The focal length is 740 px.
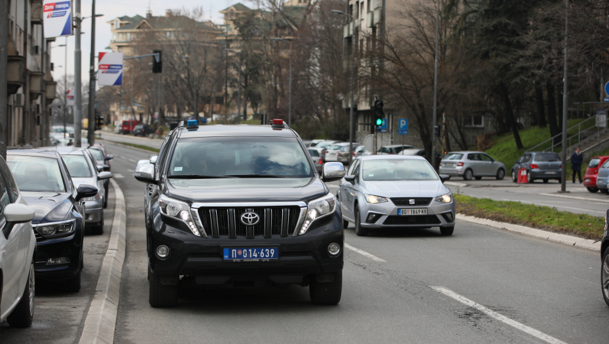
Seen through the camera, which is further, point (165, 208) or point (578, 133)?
point (578, 133)

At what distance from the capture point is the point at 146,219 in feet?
25.7

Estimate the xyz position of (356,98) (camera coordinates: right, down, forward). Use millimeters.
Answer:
(3619, -5098, 51625)

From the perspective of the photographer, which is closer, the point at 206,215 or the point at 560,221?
the point at 206,215

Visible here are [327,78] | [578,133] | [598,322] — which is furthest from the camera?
[327,78]

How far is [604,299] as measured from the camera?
7.43m

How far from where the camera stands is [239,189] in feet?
23.3

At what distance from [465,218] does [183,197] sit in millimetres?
11773

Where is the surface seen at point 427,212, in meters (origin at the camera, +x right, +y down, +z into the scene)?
(2.27, 0.75, 13.70)

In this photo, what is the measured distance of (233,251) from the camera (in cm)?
675

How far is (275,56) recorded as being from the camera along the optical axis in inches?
2891

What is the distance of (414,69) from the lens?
152 ft

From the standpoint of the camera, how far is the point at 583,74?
73.9ft

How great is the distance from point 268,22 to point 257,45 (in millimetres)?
2820

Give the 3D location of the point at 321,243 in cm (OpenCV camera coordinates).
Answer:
(16, 66, 691)

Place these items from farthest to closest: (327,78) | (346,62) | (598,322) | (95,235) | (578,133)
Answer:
1. (327,78)
2. (346,62)
3. (578,133)
4. (95,235)
5. (598,322)

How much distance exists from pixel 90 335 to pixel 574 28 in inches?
790

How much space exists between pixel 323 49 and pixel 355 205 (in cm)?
5706

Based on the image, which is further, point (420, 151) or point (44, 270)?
point (420, 151)

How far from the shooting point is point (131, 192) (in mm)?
27328

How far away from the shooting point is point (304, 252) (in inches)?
270

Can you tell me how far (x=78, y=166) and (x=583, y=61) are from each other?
594 inches

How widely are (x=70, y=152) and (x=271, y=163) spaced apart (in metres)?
10.5
